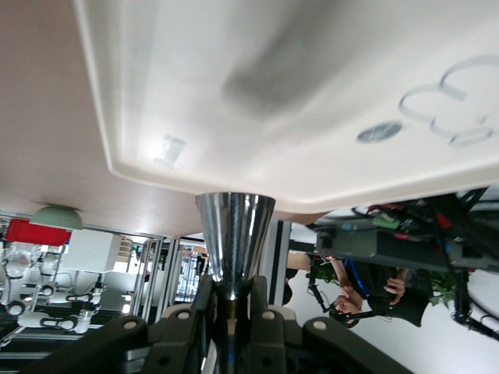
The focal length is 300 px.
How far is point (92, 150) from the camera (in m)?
0.272
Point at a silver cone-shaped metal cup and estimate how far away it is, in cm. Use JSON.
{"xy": [235, 217], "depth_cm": 13.9}
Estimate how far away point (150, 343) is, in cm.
10.8
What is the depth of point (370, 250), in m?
0.424
